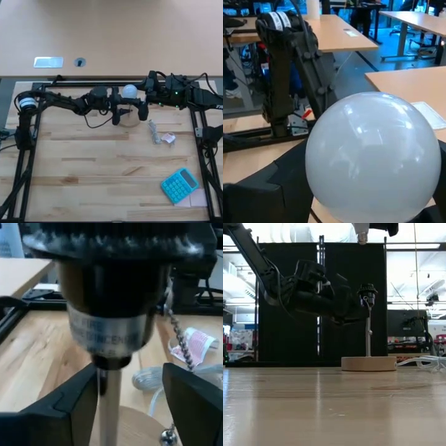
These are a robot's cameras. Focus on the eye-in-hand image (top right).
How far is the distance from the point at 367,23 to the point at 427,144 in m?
4.268

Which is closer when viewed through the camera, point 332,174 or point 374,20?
point 332,174

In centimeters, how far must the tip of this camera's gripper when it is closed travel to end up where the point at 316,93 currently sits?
25.5

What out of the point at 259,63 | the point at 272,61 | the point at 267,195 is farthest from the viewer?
the point at 259,63

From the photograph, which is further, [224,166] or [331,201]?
[224,166]

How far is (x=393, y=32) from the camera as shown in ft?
14.985

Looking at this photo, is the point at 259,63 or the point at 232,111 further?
the point at 259,63

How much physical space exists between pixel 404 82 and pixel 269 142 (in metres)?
0.723

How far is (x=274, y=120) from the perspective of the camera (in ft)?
2.083

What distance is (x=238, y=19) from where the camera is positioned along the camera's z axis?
2274mm

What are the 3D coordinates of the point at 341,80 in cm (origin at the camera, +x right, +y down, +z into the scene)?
(11.1, -44.1, 294.8)

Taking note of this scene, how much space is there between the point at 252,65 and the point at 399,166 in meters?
2.891

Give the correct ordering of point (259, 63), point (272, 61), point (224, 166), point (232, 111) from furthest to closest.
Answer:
1. point (259, 63)
2. point (232, 111)
3. point (224, 166)
4. point (272, 61)

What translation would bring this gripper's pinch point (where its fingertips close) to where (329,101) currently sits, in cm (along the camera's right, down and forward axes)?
(-3.1, -3.6, 25.2)

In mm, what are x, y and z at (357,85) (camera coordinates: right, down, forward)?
(329, -365, 2817)

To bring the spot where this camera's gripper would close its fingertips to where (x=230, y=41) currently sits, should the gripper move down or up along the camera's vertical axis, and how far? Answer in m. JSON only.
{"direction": "up", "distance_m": 0.641}

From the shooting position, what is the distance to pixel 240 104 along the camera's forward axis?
240.7 centimetres

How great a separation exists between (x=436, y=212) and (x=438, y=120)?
54.1 cm

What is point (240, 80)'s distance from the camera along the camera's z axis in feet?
7.382

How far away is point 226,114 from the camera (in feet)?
7.389

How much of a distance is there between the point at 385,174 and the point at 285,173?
0.110 feet

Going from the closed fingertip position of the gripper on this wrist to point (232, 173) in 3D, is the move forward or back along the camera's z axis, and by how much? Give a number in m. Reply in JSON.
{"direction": "forward", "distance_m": 0.478}

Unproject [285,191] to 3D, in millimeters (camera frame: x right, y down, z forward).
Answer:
(-15, 25, 66)

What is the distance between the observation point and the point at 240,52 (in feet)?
7.000

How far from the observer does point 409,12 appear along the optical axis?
358.7 centimetres

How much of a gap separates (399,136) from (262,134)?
0.684 m

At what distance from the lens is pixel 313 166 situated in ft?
0.263
